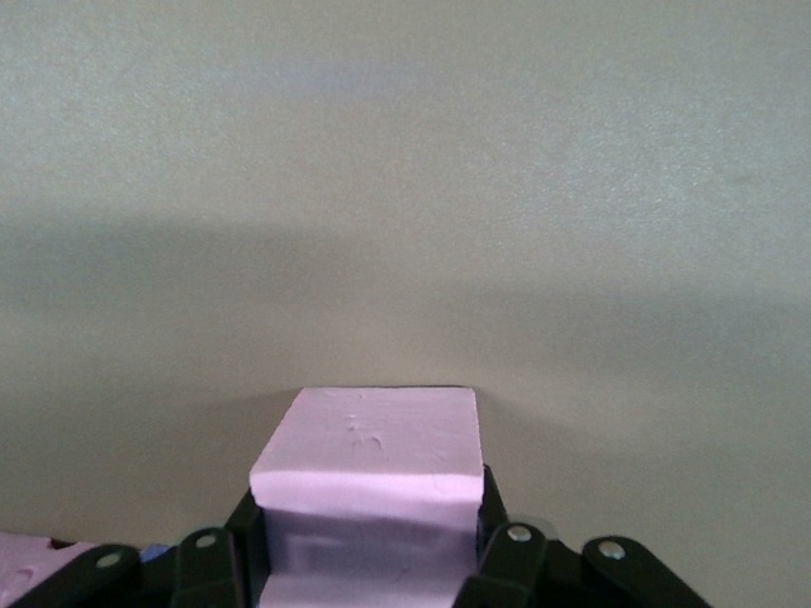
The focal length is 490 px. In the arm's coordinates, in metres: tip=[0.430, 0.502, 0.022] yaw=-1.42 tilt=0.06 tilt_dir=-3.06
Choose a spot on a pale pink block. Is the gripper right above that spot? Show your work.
Pale pink block: at (370, 475)
Where the gripper would land: (376, 484)
Error right in the picture ≈ 0.002 m
Error up in the picture ≈ 0.024 m
Picture right, in the arm's axes = (cos(yaw), sin(yaw)) = (cos(-1.42), sin(-1.42)) = (0.150, -0.989)
Picture up, in the arm's axes = (-sin(yaw), cos(yaw)) = (0.989, 0.150)
Move = error right · picture right + error up · picture up = 0.002 · (0.150, -0.989) + 0.024 · (0.989, 0.150) = (0.024, 0.002) m
New position = tip + move = (0.430, 0.502) + (0.024, 0.002) = (0.454, 0.504) m
Distance to move = √(0.024² + 0.002²) = 0.024 m
Lined up (within 0.02 m)? 0.024 ≥ 0.02, so no
